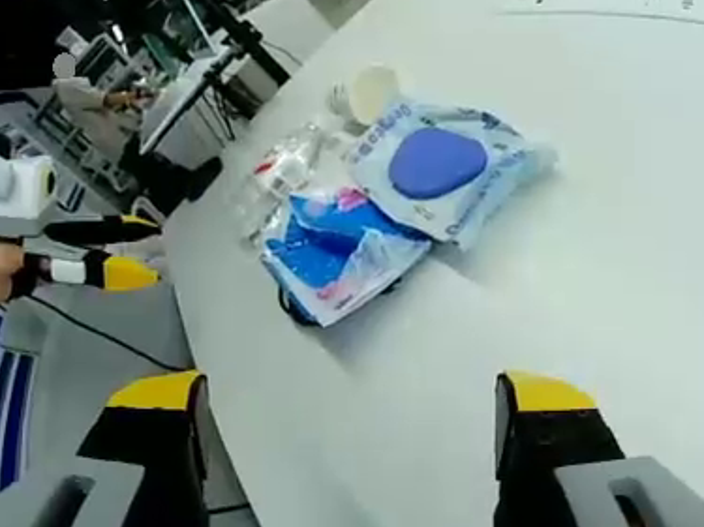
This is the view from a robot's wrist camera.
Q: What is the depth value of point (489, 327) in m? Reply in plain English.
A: Looks like 0.24 m.
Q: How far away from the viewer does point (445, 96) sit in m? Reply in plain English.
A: Close to 0.39 m.
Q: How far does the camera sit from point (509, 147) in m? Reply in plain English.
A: Point (509, 147) sits about 0.28 m away.
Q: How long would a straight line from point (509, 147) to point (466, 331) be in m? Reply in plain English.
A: 0.14 m or so.
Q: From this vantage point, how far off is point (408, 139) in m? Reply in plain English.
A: I'd say 0.37 m.
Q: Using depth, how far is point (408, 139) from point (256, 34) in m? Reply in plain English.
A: approx 0.63 m
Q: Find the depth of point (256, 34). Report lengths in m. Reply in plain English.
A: About 0.77 m.
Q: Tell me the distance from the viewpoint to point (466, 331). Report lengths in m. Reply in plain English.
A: Approximately 0.25 m.
